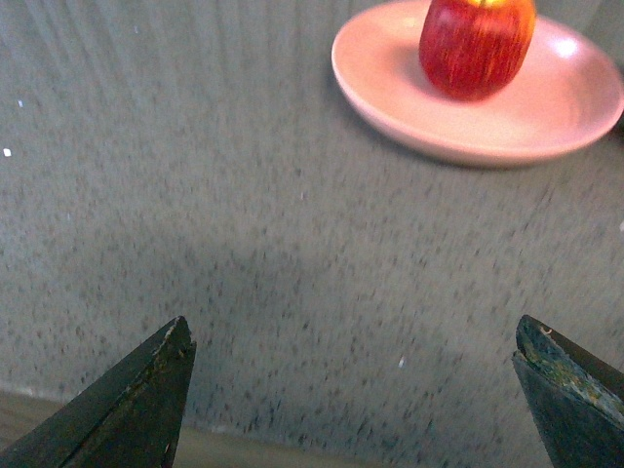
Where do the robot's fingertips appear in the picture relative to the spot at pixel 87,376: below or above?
Above
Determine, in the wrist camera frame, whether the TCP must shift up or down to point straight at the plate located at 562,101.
up
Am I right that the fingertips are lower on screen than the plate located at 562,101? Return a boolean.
True
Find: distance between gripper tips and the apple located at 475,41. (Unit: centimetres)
21.4
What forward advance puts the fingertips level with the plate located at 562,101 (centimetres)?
20.9
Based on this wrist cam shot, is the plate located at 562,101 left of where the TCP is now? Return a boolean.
False
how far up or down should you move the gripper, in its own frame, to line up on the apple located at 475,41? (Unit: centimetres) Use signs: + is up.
5.6
